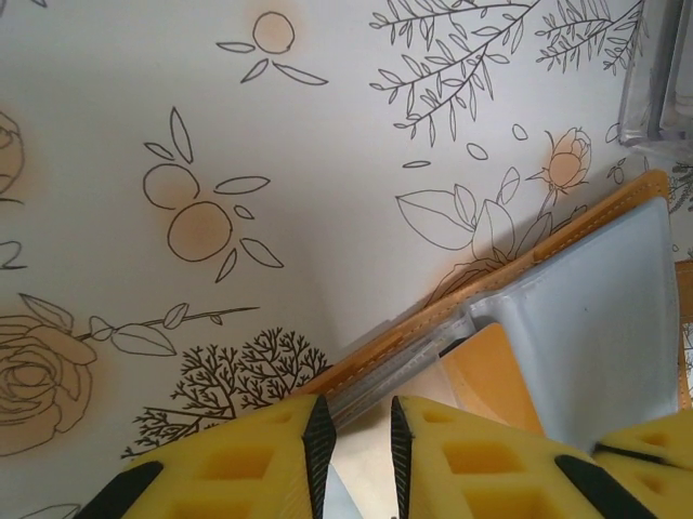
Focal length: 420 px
- the spot at pixel 483,228 compared to the spot at pixel 586,469, nearer: The spot at pixel 586,469.
- viewer distance to the spot at pixel 383,460: 10.3 centimetres.
- the spot at pixel 365,269 depth: 10.1 centimetres.
- the spot at pixel 35,64 range from camera: 6.9 centimetres.
- the spot at pixel 69,23 z distance from camera: 7.0 centimetres.
